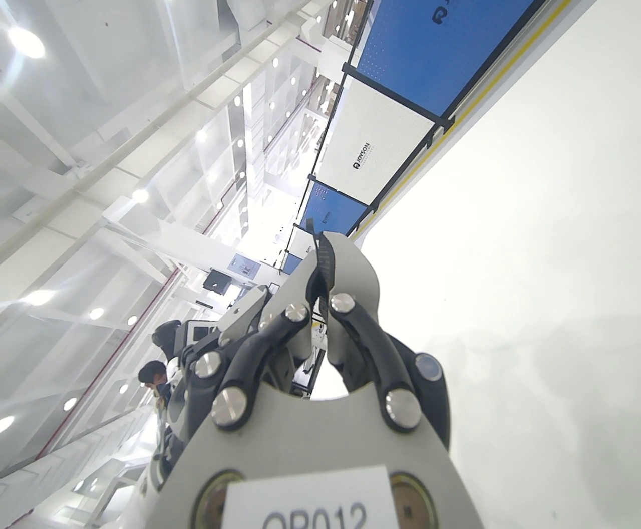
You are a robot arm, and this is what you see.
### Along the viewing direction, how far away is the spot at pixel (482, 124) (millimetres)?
344

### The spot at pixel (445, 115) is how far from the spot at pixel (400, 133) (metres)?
0.411

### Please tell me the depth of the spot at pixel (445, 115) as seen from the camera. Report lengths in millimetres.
2102

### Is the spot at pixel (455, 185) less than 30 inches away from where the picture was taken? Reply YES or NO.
YES

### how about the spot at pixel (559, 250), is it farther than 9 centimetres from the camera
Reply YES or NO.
YES

